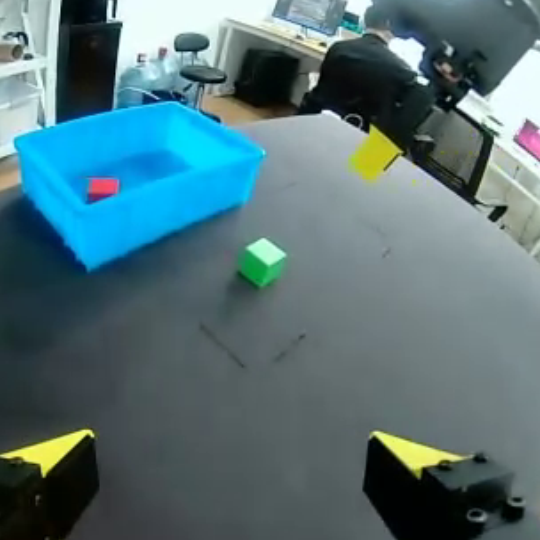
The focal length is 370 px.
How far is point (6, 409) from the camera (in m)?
0.219
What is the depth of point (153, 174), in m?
0.434
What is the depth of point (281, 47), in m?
2.590
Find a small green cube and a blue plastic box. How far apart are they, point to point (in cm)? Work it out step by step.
Small green cube: at (262, 258), depth ≈ 33.4 cm
Blue plastic box: at (180, 176), depth ≈ 32.0 cm
Gap in the image plane ≈ 10.3 cm
Depth gap = 33.4 - 32.0 = 1.4 cm
Straight-line distance = sqrt(gap in the image plane^2 + depth gap^2) = sqrt(10.3^2 + 1.4^2) = 10.4 cm
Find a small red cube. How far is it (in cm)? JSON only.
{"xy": [100, 187], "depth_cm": 34.4}
